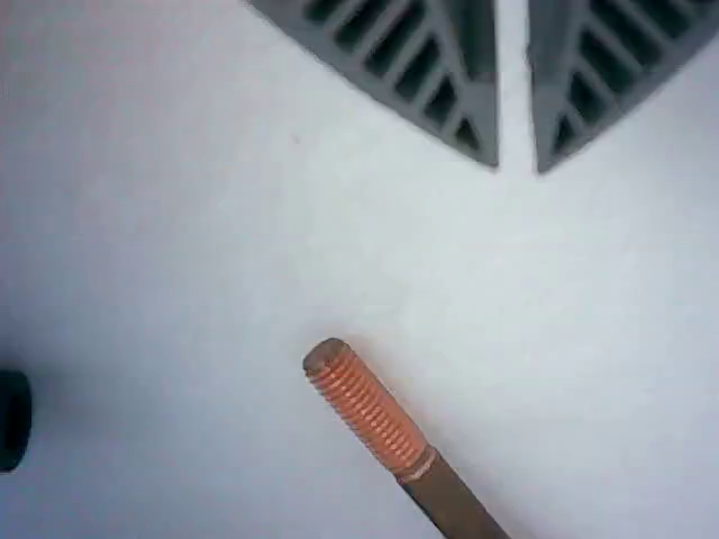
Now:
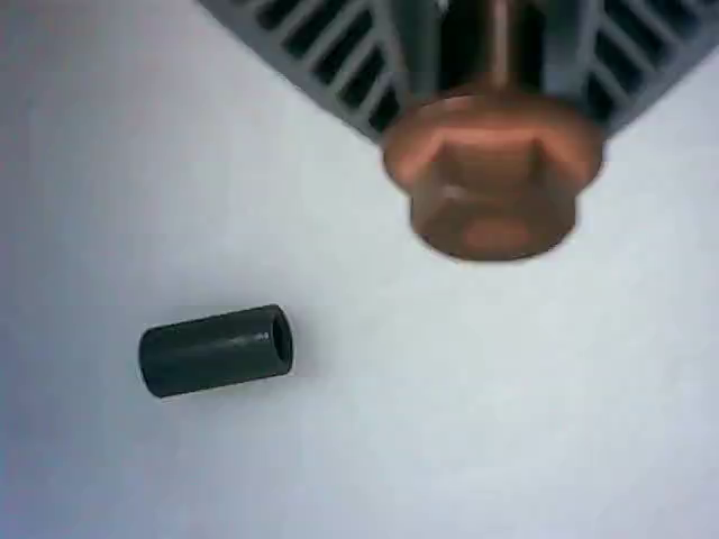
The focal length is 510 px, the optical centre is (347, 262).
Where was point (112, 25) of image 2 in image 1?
[217, 60]
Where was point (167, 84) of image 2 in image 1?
[269, 119]
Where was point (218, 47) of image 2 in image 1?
[332, 88]
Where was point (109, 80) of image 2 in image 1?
[202, 110]
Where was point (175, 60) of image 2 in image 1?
[282, 96]
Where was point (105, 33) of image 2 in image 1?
[206, 66]
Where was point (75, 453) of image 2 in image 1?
out of view
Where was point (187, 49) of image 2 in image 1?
[296, 88]
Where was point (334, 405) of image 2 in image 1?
out of view
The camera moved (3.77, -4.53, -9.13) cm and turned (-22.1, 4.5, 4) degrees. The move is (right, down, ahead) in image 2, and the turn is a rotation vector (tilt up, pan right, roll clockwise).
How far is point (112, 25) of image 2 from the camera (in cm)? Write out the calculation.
In image 1: (217, 60)
Lens distortion: small
Without the rotation = (217, 60) rotated by (22.1, -4.5, -4) degrees = (102, -221)
Parallax in y = -221 - 25 = -246 px
Pixels from centre = -221 - 262 = -483 px
Depth = (focal length · move down - pixels from centre · move ahead) / parallax = (510 · (-4.53) - (-483) · (-9.13)) / (-246) = (-2310.3 - 4409.79) / (-246) = -6720.09 / (-246) = 27.3 cm
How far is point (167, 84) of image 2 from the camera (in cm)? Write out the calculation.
In image 1: (269, 119)
Lens distortion: small
Without the rotation = (269, 119) rotated by (22.1, -4.5, -4) degrees = (185, -129)
Parallax in y = -129 - 84 = -213 px
Pixels from centre = -129 - 262 = -391 px
Depth = (focal length · move down - pixels from centre · move ahead) / parallax = (510 · (-4.53) - (-391) · (-9.13)) / (-213) = (-2310.3 - 3569.83) / (-213) = -5880.13 / (-213) = 27.6 cm
